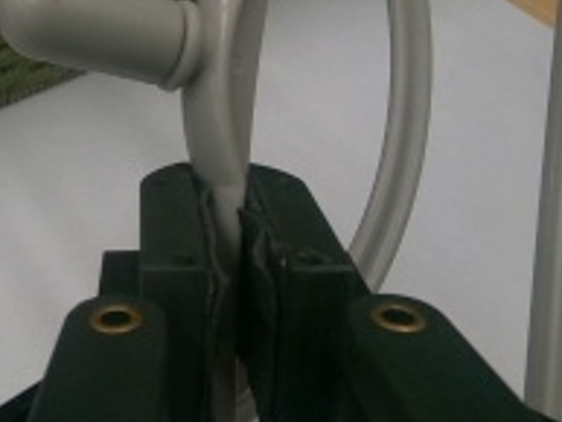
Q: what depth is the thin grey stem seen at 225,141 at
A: 9.0 cm
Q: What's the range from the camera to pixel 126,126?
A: 29.5 cm
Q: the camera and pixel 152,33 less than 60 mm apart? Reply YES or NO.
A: NO
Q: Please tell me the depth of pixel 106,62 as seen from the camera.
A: 8.4 cm
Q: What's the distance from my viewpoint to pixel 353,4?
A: 37.0 cm
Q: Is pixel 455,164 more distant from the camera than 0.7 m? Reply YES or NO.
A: NO
